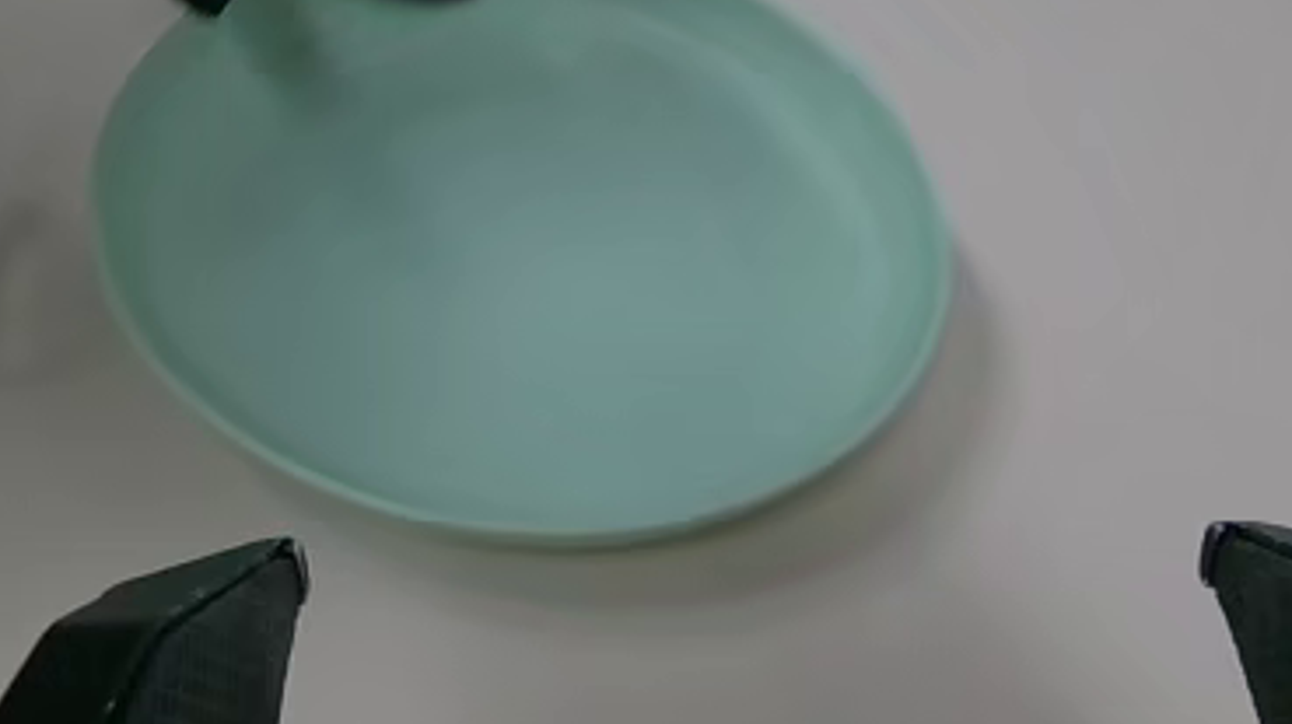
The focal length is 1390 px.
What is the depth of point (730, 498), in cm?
29.4
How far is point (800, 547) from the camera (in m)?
0.289
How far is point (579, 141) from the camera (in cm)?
36.5
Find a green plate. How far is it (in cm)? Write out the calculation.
Position in the image: (554, 257)
Edge pixels: (99, 232), (943, 232)
Size in pixels = 943 - 99 = 844 px
True size ≈ 19.4 cm
Depth = focal length * true size / size in pixels = 1390 * 19.4 / 844 = 32.0 cm
